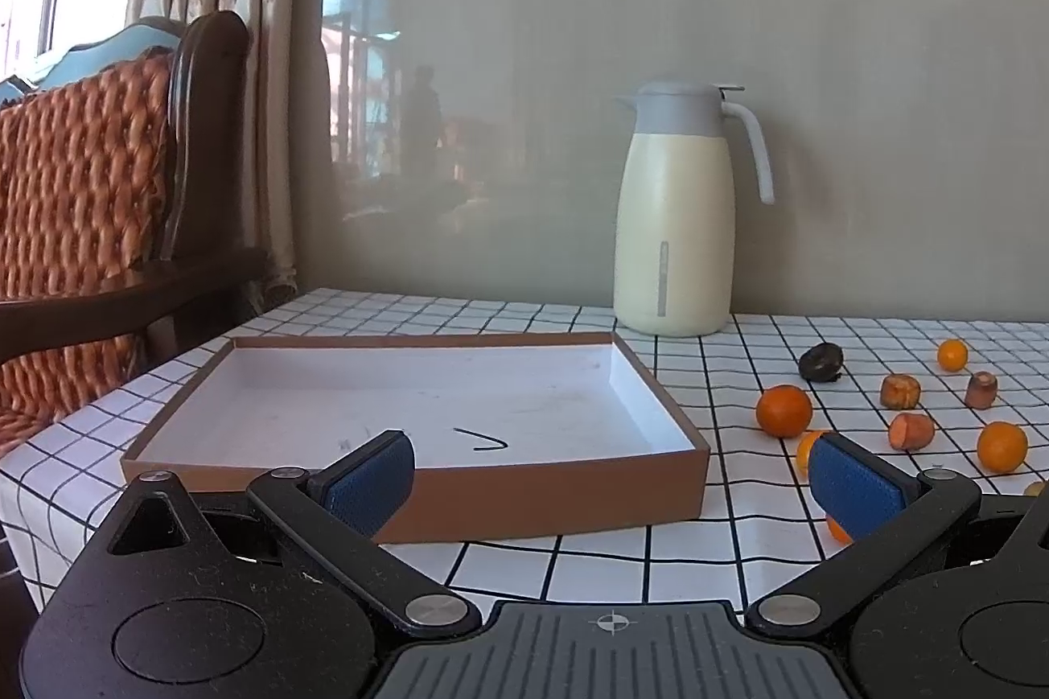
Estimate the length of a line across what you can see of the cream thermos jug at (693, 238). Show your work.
Real size ≈ 26.4 cm
Opposite edges: (688, 335), (701, 85)
Size in pixels = √((701 − 688)² + (335 − 85)²) = 250 px
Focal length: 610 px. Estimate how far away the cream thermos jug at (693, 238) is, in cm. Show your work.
Depth = focal length × real size / size in pixels = 610 × 26.4 / 250 = 64.4 cm
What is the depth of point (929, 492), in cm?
8.6
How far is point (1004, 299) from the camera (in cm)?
73.9
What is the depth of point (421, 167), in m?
0.772
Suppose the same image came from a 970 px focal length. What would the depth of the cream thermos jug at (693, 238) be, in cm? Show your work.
Depth = focal length × real size / size in pixels = 970 × 26.4 / 250 = 102.4 cm
